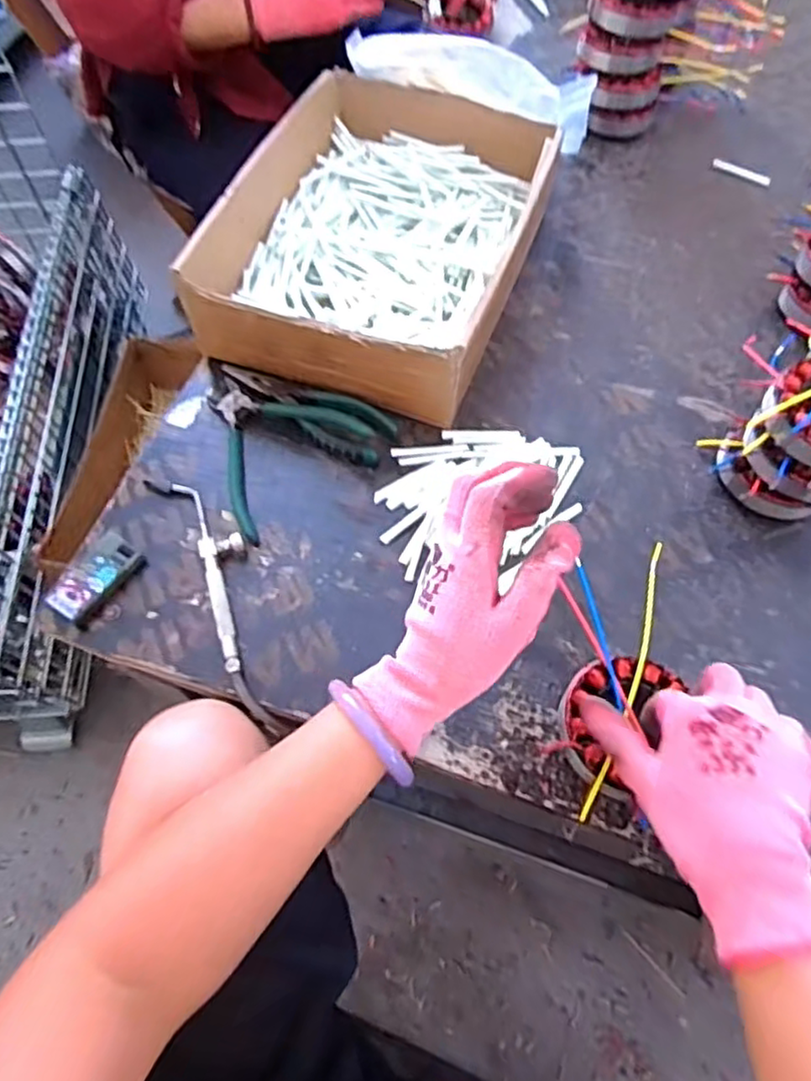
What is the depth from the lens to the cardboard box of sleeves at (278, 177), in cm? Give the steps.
Edges: (225, 193), (516, 282)
True span parallel to the image plane ≈ 28.0 cm
Span in pixels = sqrt((516 - 225)^2 + (282 - 193)^2) = 304 px
Focal length ≈ 670 px
Distance = focal length * true span / span in pixels = 670 * 28.0 / 304 = 61.7 cm
